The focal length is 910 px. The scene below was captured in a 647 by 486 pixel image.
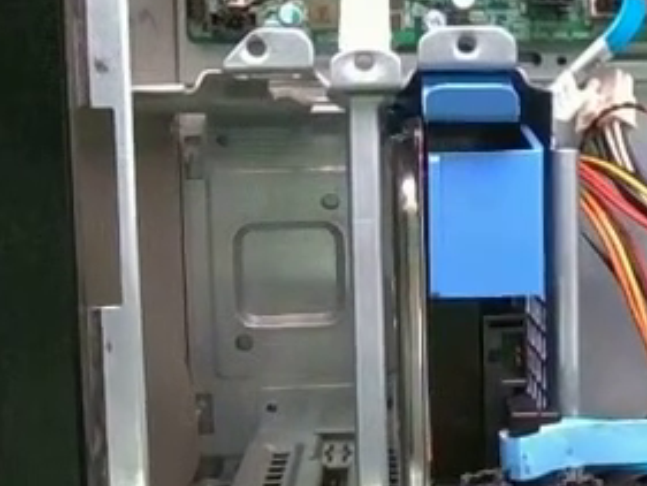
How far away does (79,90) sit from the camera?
0.492ft

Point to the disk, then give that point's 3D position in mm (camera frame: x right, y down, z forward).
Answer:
[482,215], at (29, -5, 161)

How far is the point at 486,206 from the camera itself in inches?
6.35

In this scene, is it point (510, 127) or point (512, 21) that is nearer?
point (510, 127)

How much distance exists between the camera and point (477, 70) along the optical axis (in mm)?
157

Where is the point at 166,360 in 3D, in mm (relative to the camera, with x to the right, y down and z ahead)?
(-46, 35, 285)

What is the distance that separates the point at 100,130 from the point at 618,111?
0.192 m

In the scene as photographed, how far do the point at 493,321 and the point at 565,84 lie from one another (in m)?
0.102

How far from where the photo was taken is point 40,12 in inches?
5.71

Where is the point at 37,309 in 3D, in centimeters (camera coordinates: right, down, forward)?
(-4.4, 1.0, 15.0)

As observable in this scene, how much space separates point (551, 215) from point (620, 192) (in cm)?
11.8

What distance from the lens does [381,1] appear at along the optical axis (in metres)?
0.250

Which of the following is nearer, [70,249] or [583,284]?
[70,249]

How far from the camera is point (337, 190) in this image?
317mm

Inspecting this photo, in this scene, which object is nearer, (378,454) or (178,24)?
(378,454)

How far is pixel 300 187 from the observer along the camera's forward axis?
31.8 cm

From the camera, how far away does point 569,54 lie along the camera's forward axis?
302 mm

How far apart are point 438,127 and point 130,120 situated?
52 mm
